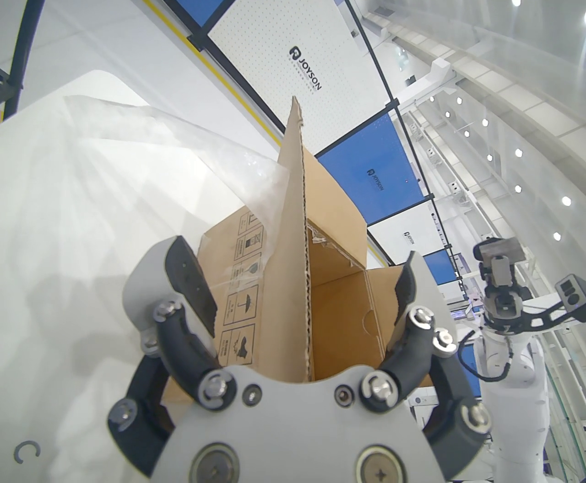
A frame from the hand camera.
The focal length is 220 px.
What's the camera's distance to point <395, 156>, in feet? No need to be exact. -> about 8 ft
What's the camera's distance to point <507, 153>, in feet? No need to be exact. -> about 15 ft
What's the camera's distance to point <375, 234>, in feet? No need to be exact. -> about 12 ft
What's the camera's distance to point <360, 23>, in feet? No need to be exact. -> about 5 ft
